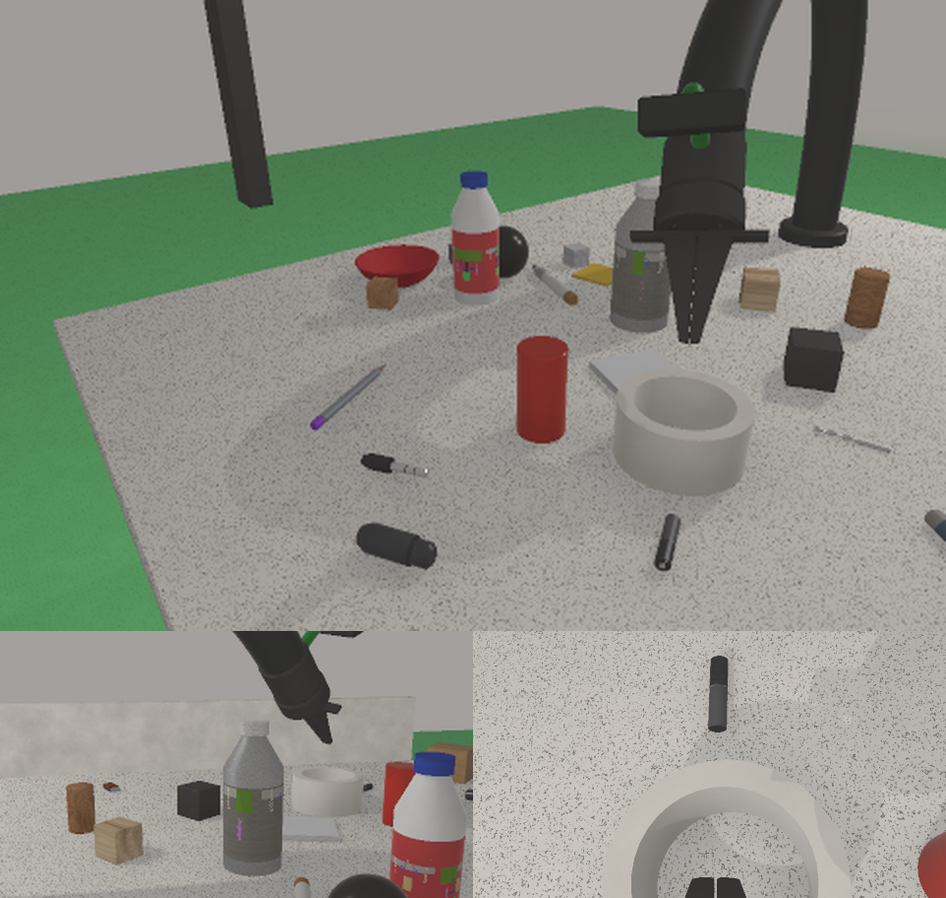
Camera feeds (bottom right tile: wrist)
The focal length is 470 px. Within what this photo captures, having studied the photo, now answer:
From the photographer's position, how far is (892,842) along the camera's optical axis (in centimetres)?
23.2

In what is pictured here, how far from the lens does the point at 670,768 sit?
25.9 cm

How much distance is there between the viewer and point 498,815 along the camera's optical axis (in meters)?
0.26

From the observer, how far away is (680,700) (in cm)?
27.2

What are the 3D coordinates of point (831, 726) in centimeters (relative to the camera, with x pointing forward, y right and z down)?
(25.5, 6.7, -2.1)

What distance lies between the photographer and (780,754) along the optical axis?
0.833 feet

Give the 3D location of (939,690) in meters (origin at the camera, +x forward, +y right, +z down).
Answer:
(0.255, 0.127, -0.041)

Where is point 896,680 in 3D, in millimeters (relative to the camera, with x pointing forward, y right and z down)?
(260, 105, -48)

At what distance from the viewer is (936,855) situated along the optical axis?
0.20 meters

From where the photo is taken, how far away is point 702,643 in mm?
283

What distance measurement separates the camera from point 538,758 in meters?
0.27

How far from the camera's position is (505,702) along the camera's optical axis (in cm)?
28.6
